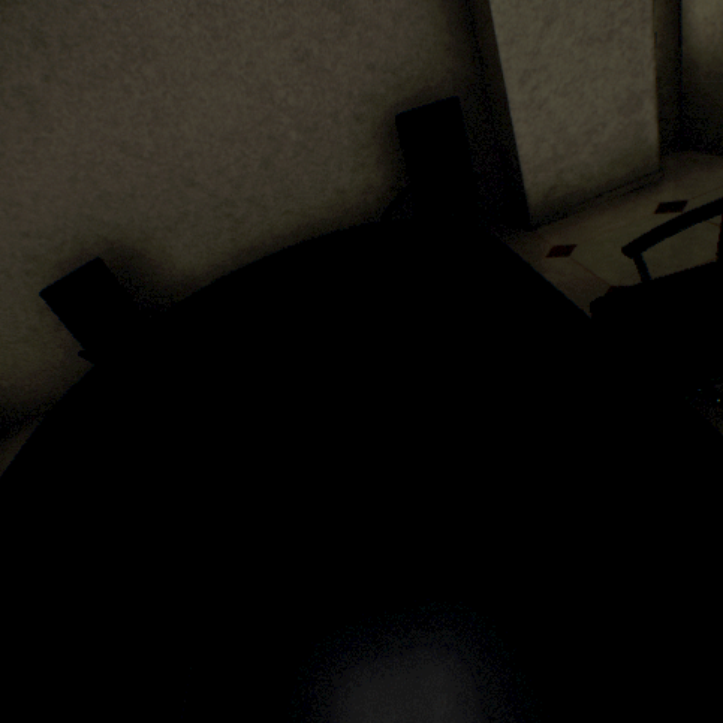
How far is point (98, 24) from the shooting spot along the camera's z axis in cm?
318

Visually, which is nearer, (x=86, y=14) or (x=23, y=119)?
(x=86, y=14)

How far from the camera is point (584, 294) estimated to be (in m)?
2.92

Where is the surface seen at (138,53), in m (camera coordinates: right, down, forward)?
(-1.54, -2.12, 3.28)

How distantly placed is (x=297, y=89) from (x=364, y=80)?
0.49 meters

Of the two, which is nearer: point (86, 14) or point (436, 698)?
point (436, 698)

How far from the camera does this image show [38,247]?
3855 millimetres

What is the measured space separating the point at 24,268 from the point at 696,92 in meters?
5.43

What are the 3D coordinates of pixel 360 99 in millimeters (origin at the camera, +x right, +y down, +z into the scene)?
(-19, -1938, 3596)

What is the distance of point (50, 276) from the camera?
157 inches

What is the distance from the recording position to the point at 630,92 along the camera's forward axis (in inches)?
135

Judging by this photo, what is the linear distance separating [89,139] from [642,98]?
3.98m

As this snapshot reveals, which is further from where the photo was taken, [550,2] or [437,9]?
[437,9]

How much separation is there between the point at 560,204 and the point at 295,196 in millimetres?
2068

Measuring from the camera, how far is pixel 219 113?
3527mm

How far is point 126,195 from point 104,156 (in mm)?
301

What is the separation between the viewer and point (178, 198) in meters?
3.79

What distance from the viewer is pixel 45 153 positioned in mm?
3519

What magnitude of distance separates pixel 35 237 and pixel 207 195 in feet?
4.78

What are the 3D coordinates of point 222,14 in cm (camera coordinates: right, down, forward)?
(-94, -233, 324)

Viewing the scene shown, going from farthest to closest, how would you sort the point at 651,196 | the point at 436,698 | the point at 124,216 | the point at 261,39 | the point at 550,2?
the point at 124,216
the point at 651,196
the point at 261,39
the point at 550,2
the point at 436,698

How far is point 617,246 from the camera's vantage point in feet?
10.6

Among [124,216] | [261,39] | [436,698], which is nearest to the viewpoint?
[436,698]
